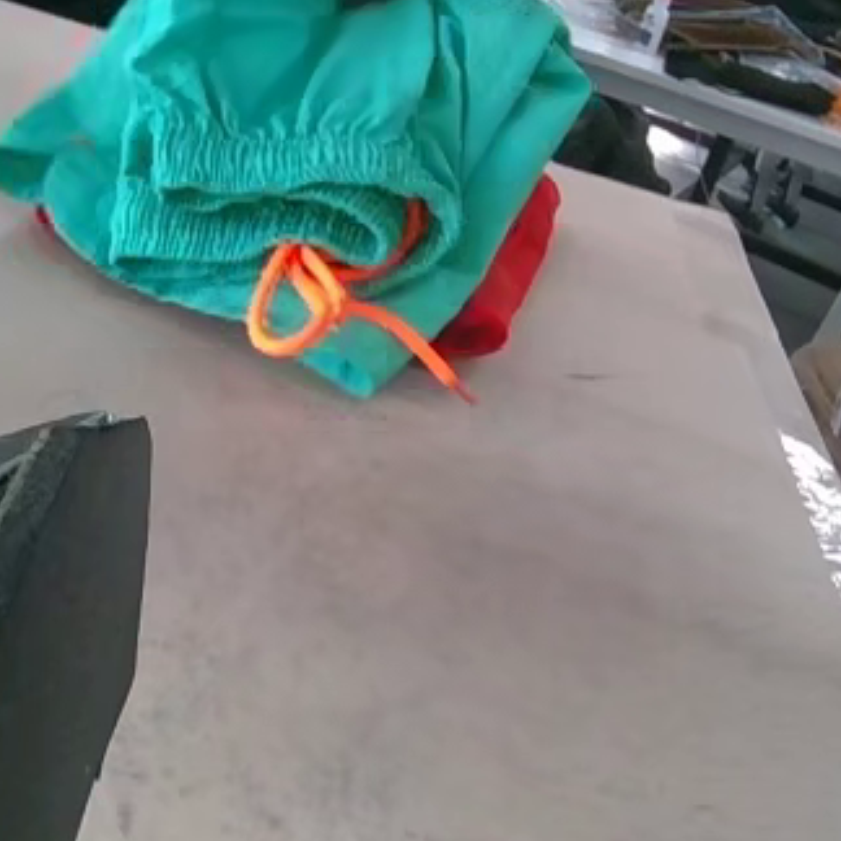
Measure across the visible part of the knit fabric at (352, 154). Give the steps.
Physical span ~ 14.8 cm
Edge pixels: (122, 8), (498, 248)
Span in pixels = sqrt((498 - 122)**2 + (248 - 8)**2) = 446 px
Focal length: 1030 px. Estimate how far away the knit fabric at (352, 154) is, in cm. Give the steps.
Depth = focal length * physical span / span in pixels = 1030 * 14.8 / 446 = 34.2 cm
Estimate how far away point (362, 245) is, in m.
0.331
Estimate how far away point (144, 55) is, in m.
0.309
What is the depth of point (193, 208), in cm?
32.2
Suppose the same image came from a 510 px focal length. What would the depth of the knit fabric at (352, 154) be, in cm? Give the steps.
Depth = focal length * physical span / span in pixels = 510 * 14.8 / 446 = 16.9 cm
